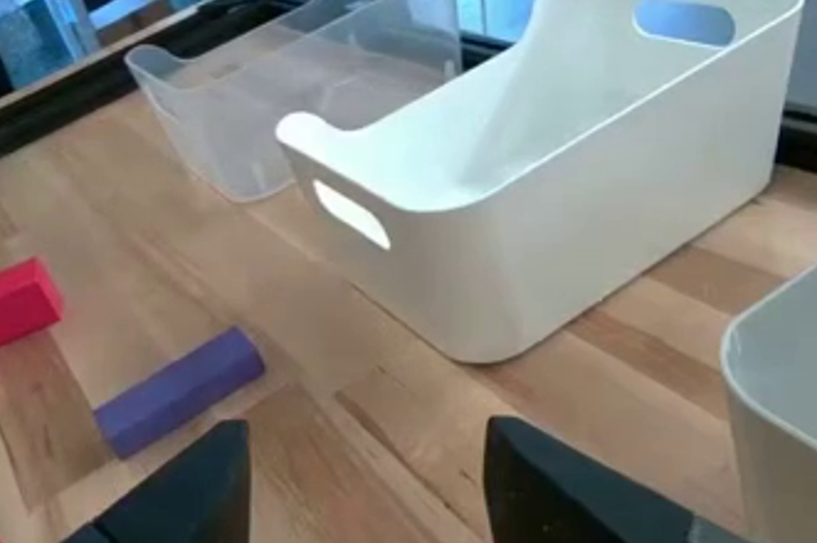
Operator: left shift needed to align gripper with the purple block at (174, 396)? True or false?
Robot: True
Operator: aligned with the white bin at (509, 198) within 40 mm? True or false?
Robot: False
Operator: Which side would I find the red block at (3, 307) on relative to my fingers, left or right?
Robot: Left
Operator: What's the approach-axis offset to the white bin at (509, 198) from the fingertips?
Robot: 172 mm
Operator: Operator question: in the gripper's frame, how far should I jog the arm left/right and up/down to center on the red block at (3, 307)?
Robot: 175 mm left, then 96 mm down
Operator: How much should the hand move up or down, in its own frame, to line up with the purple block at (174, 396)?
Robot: 100 mm down
